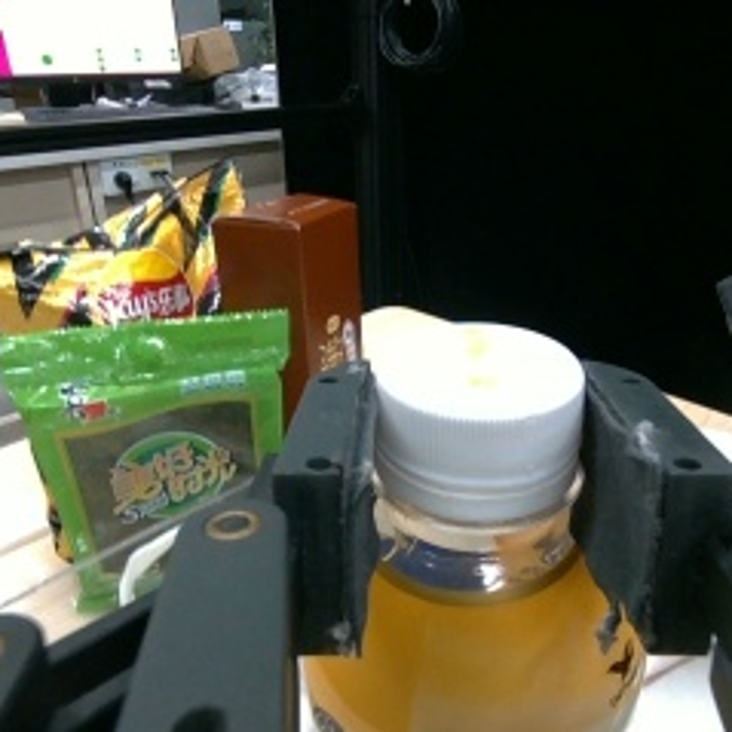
The distance from the camera to the brown carton located at (286, 243) is 0.302 m.
The juice bottle located at (503, 650) has a depth from the camera of 0.084 m.
The real-world width of the white cap located at (479, 384) is close to 0.027 m.
From the lens, the yellow crisp bag located at (130, 271) is about 0.316 m away.
